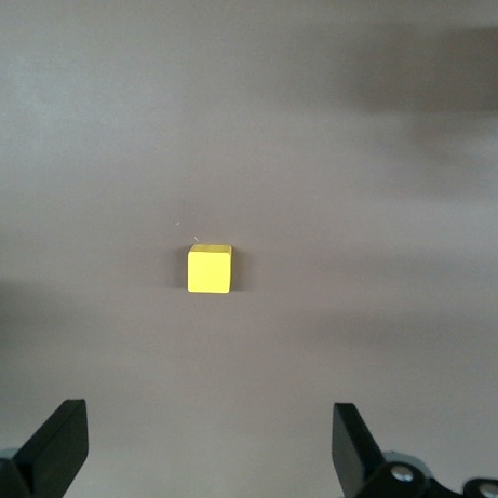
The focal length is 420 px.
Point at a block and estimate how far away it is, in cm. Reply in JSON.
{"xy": [210, 270], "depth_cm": 49.2}
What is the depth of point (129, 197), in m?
0.53
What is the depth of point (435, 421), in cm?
59.1
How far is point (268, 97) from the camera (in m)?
0.49
